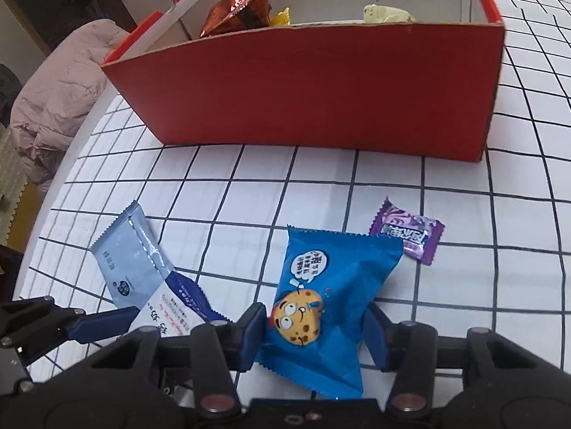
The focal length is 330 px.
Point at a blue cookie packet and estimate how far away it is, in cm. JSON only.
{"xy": [330, 286], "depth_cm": 13.2}
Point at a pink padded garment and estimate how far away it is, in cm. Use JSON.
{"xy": [56, 98], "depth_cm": 67.1}
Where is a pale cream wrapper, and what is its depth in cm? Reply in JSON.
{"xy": [385, 14], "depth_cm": 23.0}
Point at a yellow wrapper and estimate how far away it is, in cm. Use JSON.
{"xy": [280, 18], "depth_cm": 27.3}
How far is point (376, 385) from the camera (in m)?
0.16
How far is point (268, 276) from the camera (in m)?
0.20
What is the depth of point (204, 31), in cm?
25.0
